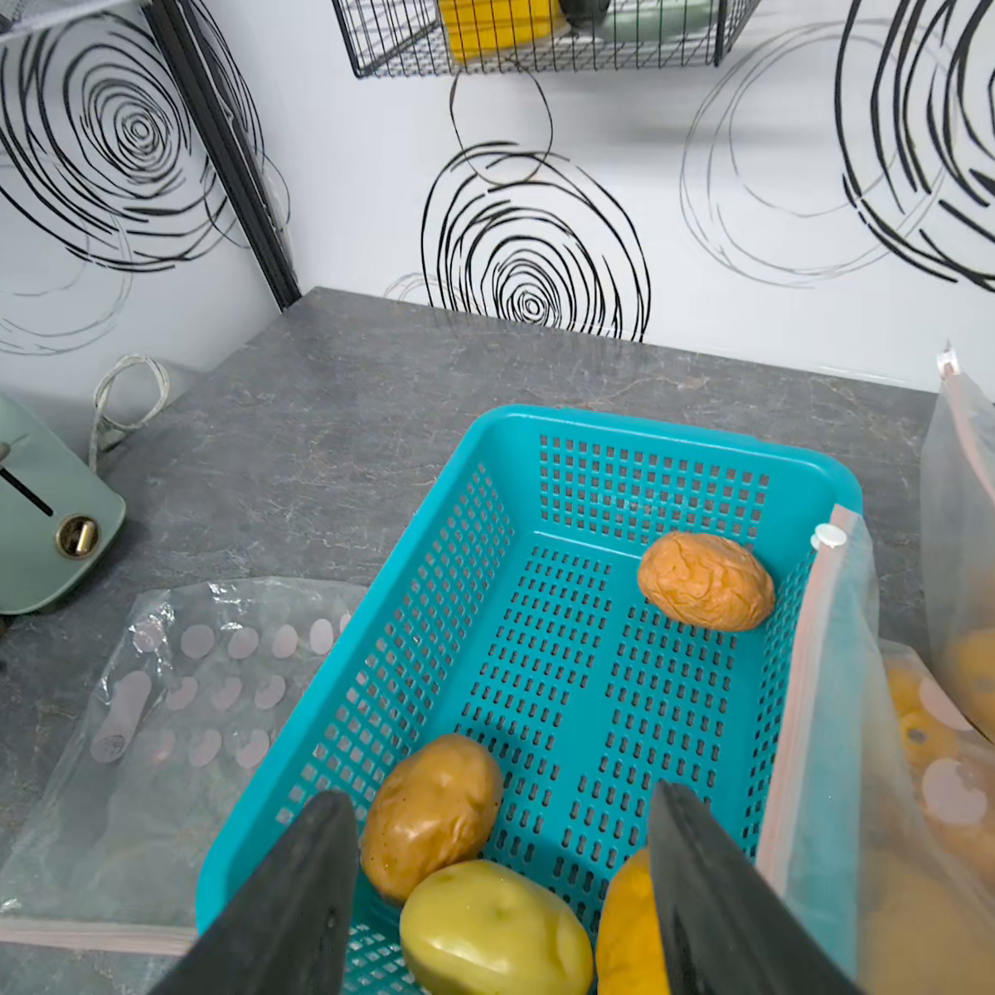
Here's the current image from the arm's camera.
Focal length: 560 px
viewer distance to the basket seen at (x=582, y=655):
40.3 cm
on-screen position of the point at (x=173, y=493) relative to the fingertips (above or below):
above
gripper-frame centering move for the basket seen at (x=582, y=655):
5.6 cm to the right, 18.9 cm down
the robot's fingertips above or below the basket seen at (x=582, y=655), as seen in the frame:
below
